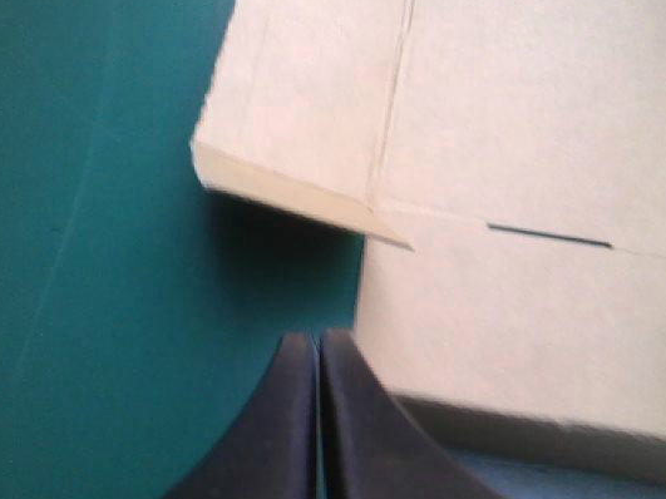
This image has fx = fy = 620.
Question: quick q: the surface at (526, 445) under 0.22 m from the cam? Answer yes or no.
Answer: No

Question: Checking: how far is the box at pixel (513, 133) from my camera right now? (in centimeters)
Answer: 33.6 cm

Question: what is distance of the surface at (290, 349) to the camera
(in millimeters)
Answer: 107 mm

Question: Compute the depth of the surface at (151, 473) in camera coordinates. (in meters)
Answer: 0.280 m

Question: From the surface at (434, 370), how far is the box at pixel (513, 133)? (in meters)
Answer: 0.136 m

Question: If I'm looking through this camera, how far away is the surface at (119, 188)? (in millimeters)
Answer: 332 mm

